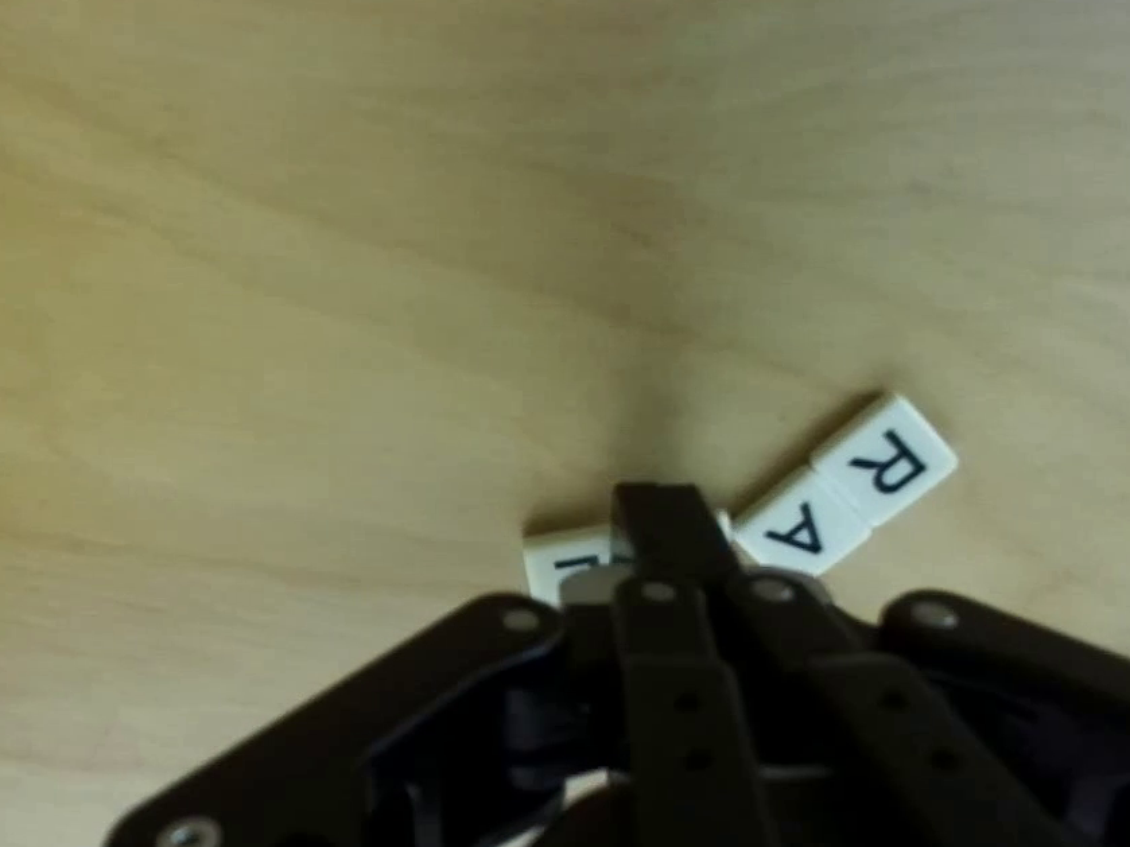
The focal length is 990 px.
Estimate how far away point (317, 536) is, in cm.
17.9
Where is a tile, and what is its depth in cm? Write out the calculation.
Location: (889, 458)
Endpoints: (843, 495), (930, 424)
Span in pixels = sqrt((930 - 843)^2 + (495 - 424)^2) = 112 px
True span: about 1.9 cm
Depth = focal length * true span / span in pixels = 990 * 1.9 / 112 = 16.8 cm
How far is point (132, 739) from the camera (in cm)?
19.8
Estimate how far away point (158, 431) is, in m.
0.169
